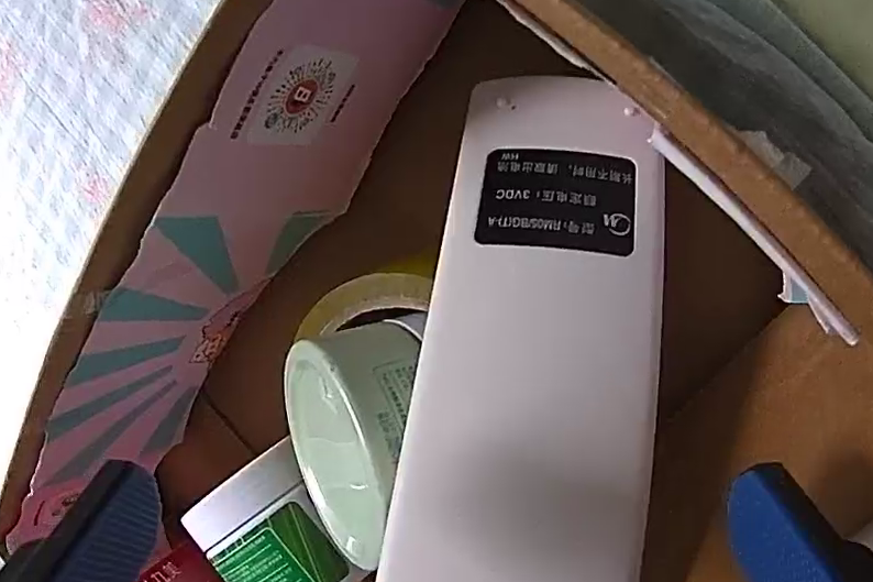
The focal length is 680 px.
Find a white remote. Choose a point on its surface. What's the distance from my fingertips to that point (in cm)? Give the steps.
Where the fingertips would meet: pixel (446, 465), depth ≈ 12.9 cm
White remote: pixel (515, 533), depth ≈ 13.5 cm
Forward = object depth − fingertip depth = 13.5 − 12.9 = 0.6 cm
Right of the fingertips ≈ 1.5 cm
Down from the fingertips ≈ 1.7 cm
Straight-line distance = √(forward² + right² + down²) = √(0.6² + 1.5² + 1.7²) = 2.3 cm
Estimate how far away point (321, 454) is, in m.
0.198
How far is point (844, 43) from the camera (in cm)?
17.3
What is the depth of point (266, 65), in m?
0.153
